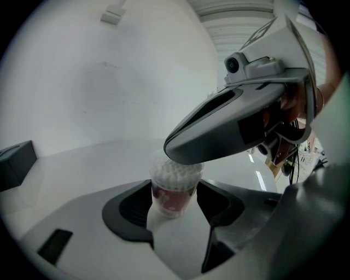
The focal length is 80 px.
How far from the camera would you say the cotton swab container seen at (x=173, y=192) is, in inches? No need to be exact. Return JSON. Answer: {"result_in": 3}
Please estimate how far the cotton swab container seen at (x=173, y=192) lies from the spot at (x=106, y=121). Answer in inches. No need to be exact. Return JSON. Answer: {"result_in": 14}
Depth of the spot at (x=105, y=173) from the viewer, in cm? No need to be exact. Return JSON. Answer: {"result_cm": 14}
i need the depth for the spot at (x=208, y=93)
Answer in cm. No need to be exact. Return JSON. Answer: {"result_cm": 108}
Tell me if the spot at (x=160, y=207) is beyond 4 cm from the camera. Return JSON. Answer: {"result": true}
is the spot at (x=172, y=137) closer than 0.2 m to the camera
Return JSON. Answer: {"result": true}
